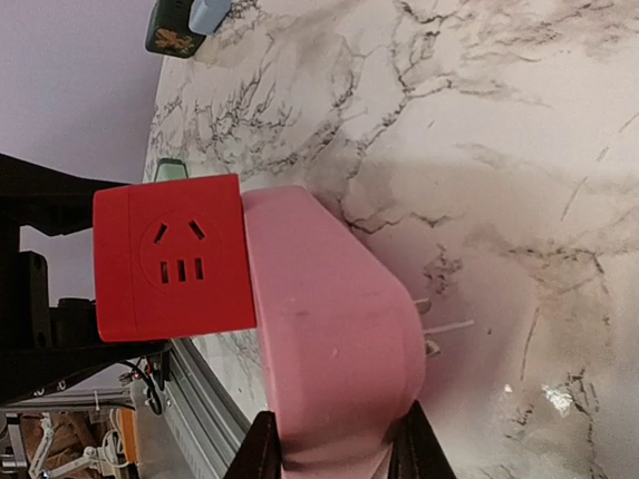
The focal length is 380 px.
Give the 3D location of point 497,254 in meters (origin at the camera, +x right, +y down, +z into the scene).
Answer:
(0.054, 0.005, 0.109)

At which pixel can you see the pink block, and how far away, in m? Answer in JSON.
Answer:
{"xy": [326, 336], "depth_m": 0.070}

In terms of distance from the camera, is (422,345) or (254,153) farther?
(254,153)

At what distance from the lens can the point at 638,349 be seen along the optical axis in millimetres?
72

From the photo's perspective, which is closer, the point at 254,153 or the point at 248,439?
the point at 248,439

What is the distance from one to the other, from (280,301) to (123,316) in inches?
3.08

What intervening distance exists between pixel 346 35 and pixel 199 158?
0.208 metres

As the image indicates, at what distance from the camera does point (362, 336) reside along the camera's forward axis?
7.1cm

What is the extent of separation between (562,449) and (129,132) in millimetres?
701

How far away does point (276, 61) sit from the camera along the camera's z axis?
0.743ft

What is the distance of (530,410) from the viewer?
0.313ft

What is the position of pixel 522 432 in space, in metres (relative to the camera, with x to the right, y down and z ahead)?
(0.062, 0.059, 0.096)

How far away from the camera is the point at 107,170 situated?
594mm

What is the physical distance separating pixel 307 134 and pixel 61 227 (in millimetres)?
132

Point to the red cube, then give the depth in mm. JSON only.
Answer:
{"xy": [173, 257], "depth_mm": 130}

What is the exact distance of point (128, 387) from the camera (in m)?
0.687

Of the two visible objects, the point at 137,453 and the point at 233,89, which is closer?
the point at 233,89

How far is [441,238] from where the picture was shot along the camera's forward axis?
5.00 inches

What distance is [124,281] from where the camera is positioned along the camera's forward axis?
12.4 cm
